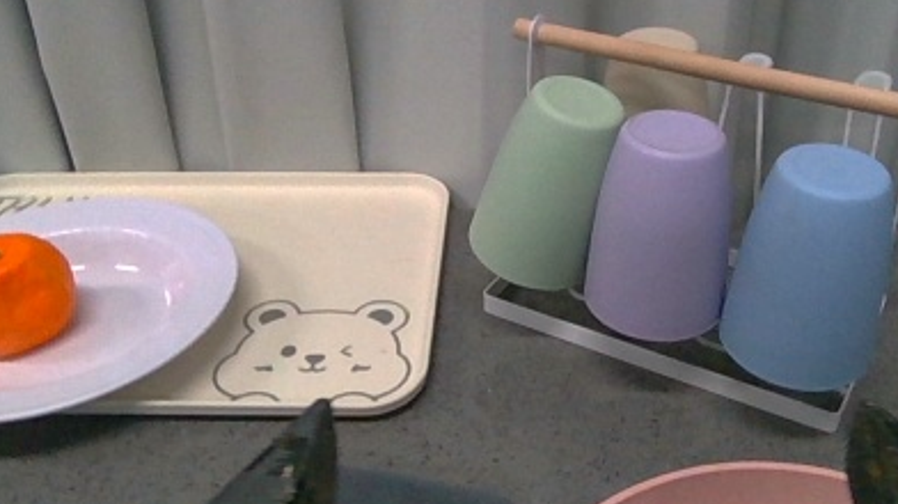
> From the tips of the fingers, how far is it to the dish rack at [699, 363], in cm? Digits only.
44.8
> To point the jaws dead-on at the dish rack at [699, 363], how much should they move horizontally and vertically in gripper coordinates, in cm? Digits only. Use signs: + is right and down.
(10.7, 26.8)
